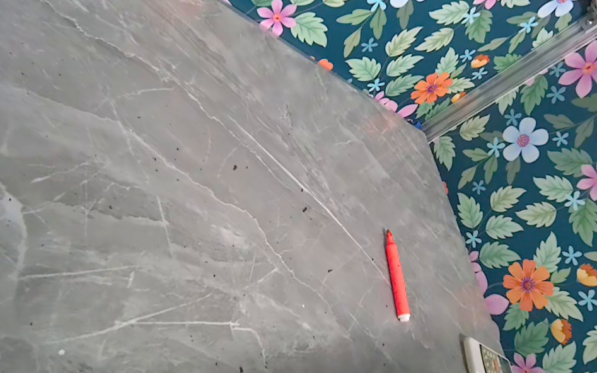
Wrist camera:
which of the spot at (231, 79) and the spot at (507, 44) does the camera see from farther away
the spot at (507, 44)
What's the camera's distance to the spot at (596, 160)? A rough figure will do.
28 inches
Distance of the spot at (81, 63) from camera < 6 inches? Yes or no?
no
